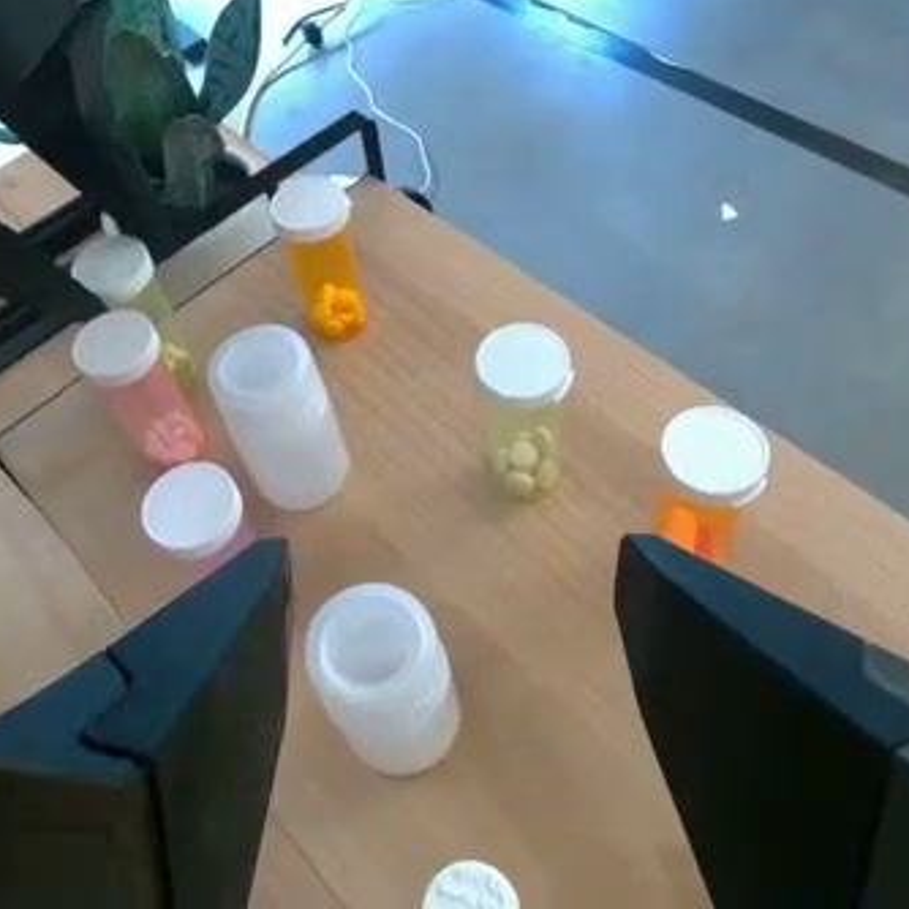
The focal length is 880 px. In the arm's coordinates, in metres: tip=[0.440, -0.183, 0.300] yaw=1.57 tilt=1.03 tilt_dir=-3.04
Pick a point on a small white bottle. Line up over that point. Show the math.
Small white bottle: at (379, 670)
Going straight down, the gripper lands at: (523, 854)
Gap right in the image ≈ -0.028 m
Gap up in the image ≈ 0.027 m
Image right, in the arm's axes = (cos(yaw), sin(yaw)) = (cos(1.57), sin(1.57)) = (0.001, 1.000)
Image up, in the arm's axes = (-sin(yaw), cos(yaw)) = (-1.000, 0.001)
Move = gap right × image right + gap up × image up = -0.028 × (0.001, 1.000) + 0.027 × (-1.000, 0.001) = (-0.027, -0.028) m
New position = tip + move = (0.440, -0.183) + (-0.027, -0.028) = (0.413, -0.211) m
Length of the move = √((-0.027)² + (-0.028)²) = 0.039 m
Lined up to begin with (within 0.02 m)? 0.039 ≥ 0.02, so no
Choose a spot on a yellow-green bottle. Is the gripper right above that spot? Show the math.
Yellow-green bottle: at (523, 417)
Going straight down, the gripper lands at: (523, 854)
Gap right in the image ≈ 0.011 m
Gap up in the image ≈ 0.104 m
Image right, in the arm's axes = (cos(yaw), sin(yaw)) = (cos(1.57), sin(1.57)) = (0.001, 1.000)
Image up, in the arm's axes = (-sin(yaw), cos(yaw)) = (-1.000, 0.001)
Move = gap right × image right + gap up × image up = 0.011 × (0.001, 1.000) + 0.104 × (-1.000, 0.001) = (-0.104, 0.011) m
New position = tip + move = (0.440, -0.183) + (-0.104, 0.011) = (0.336, -0.172) m
Length of the move = √((-0.104)² + 0.011²) = 0.105 m
Lined up (within 0.02 m)? 0.105 ≥ 0.02, so no
